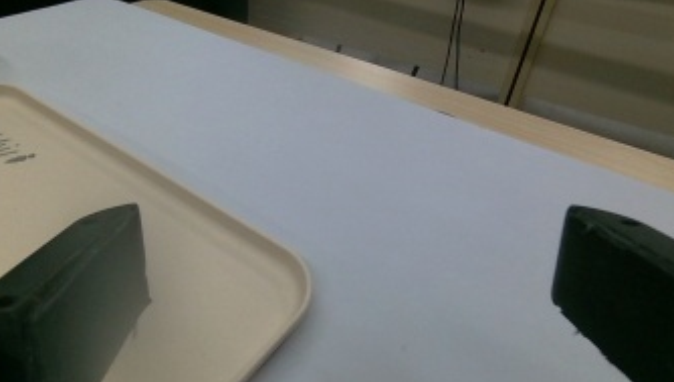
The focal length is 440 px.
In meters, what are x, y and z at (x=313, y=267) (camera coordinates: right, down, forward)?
(-0.014, 0.045, 0.256)

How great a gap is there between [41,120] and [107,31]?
22.3 cm

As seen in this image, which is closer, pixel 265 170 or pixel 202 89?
pixel 265 170

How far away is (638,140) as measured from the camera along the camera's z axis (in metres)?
1.344

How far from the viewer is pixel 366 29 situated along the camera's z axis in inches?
61.73

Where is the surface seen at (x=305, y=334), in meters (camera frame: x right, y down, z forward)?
(-0.016, 0.072, 0.220)

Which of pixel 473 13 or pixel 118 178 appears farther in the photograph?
pixel 473 13

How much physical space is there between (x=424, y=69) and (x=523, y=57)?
1.029 ft

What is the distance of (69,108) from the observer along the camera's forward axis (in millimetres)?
373

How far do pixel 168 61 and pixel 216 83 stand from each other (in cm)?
7.9

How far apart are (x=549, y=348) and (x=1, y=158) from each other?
1.240ft

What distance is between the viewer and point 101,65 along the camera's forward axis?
17.42 inches

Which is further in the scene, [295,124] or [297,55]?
[297,55]

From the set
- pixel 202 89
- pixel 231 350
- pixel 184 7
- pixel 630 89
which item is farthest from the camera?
pixel 630 89

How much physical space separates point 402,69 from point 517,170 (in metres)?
1.300

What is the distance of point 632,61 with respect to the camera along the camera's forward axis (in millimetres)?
1262

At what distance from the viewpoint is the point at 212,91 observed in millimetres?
416

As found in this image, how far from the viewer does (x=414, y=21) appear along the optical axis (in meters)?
1.471

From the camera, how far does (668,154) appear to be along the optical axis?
4.349 feet

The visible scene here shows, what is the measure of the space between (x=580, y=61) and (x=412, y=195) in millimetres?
1254

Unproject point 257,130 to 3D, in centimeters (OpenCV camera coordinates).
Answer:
(-6.8, -5.1, 36.8)

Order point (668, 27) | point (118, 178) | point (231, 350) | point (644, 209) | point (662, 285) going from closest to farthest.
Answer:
1. point (662, 285)
2. point (231, 350)
3. point (118, 178)
4. point (644, 209)
5. point (668, 27)

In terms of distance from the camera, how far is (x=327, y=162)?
340mm
